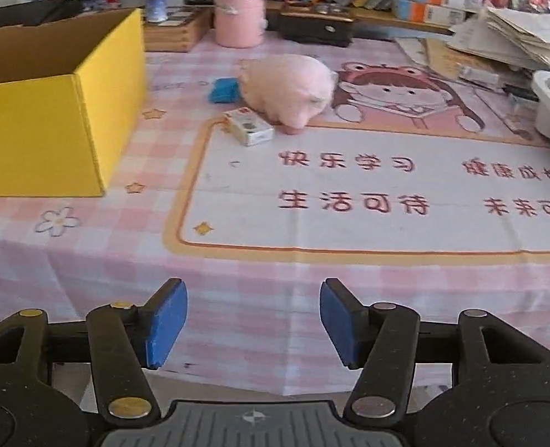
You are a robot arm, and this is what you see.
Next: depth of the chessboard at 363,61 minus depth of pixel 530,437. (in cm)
I don't see any chessboard in this image.
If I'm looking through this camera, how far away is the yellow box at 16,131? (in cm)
The camera sees the yellow box at 16,131 at a depth of 28.8 centimetres.
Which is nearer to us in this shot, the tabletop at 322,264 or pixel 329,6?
Of the tabletop at 322,264 and pixel 329,6, the one in front from the camera's view is the tabletop at 322,264.
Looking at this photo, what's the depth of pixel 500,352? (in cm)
From the lens, pixel 500,352 is about 7.8 centimetres away.
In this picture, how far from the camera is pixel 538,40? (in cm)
From the viewpoint of this photo, pixel 538,40 is 51.9 centimetres away.
